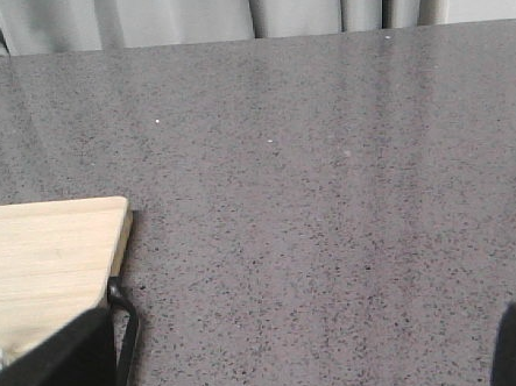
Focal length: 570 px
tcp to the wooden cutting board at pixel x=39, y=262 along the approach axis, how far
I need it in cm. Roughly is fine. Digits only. 23
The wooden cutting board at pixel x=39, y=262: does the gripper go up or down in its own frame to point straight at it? down
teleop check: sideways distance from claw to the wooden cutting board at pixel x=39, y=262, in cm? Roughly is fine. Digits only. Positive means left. 17
